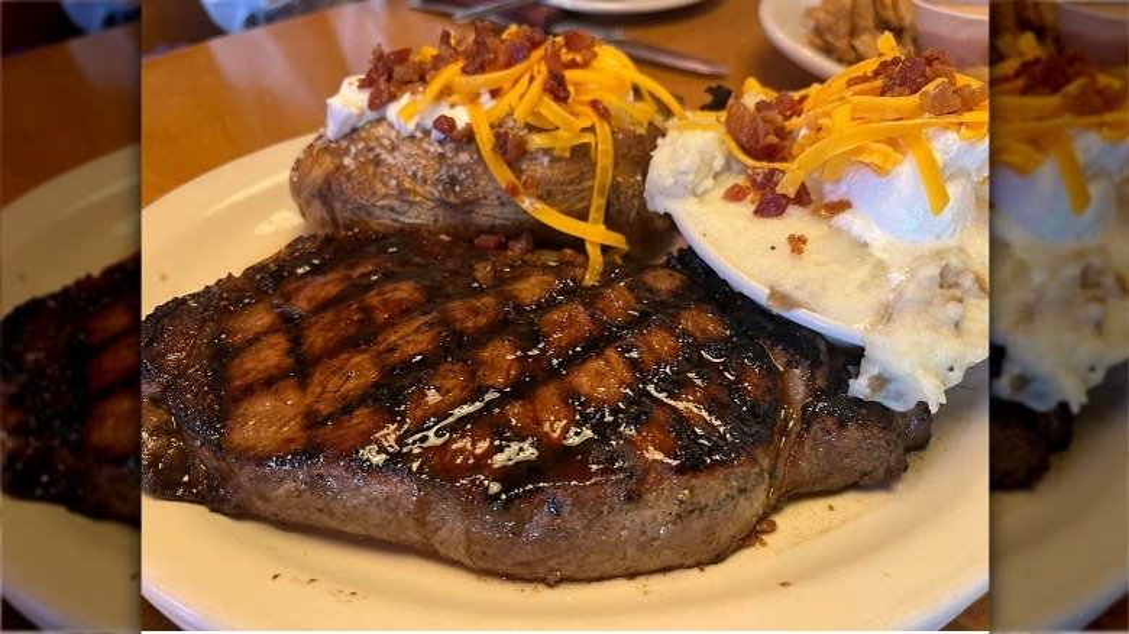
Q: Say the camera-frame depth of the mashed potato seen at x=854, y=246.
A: 32.3cm, roughly.
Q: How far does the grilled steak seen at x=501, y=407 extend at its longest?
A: I'd put the grilled steak seen at x=501, y=407 at 21.7cm.
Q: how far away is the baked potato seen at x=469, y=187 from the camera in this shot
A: About 38.7cm from the camera.
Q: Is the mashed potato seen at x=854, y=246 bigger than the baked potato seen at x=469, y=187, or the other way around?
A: The baked potato is physically larger.
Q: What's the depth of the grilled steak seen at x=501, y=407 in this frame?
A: 29.8cm.
